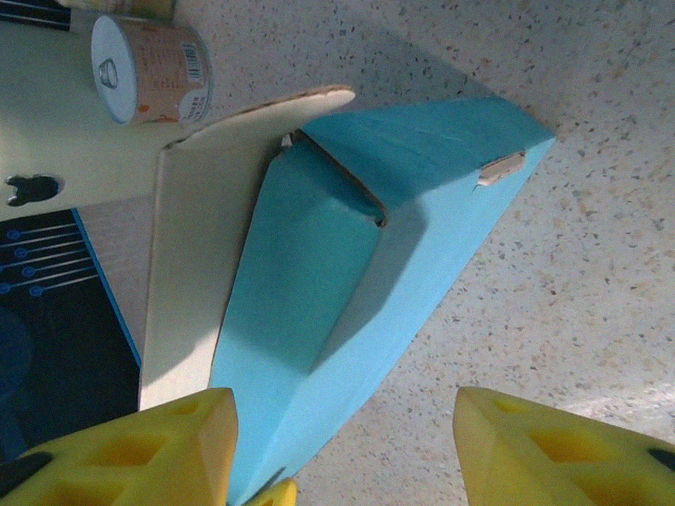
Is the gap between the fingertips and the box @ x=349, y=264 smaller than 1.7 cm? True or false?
False.

